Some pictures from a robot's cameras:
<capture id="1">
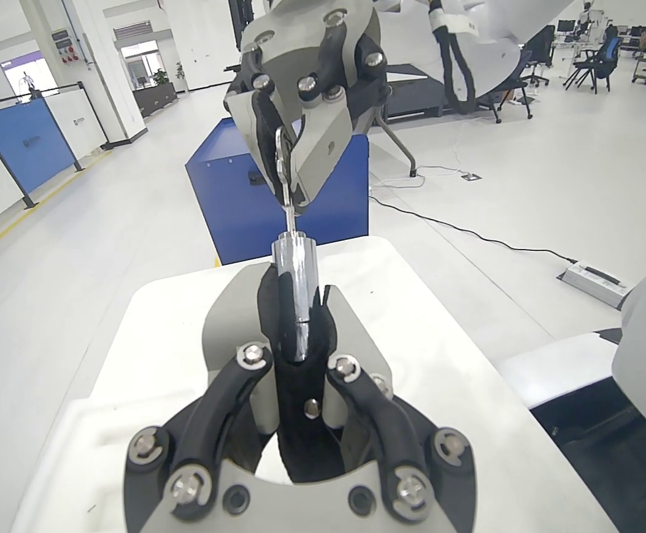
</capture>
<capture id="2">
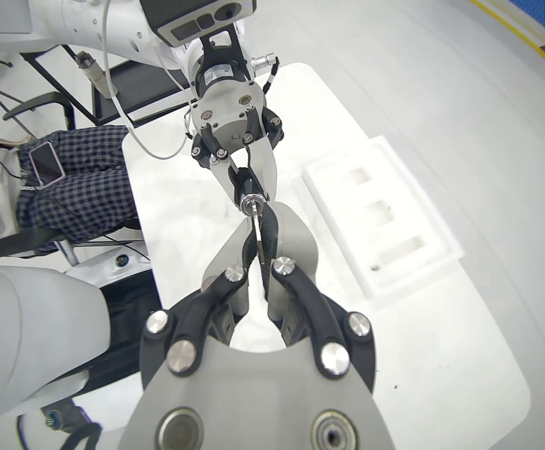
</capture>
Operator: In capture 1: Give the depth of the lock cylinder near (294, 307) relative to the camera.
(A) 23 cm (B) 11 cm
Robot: B
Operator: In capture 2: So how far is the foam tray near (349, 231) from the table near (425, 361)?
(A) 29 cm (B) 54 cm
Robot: A
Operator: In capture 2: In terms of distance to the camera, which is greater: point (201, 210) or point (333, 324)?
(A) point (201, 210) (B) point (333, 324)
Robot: A
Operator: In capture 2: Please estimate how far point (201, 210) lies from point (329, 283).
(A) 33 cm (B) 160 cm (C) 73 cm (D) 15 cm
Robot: A
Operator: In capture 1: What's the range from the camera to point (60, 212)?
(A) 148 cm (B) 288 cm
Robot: B
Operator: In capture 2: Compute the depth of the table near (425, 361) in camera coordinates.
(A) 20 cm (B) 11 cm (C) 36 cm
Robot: C
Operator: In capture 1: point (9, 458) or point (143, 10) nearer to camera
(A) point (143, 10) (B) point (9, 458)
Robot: B
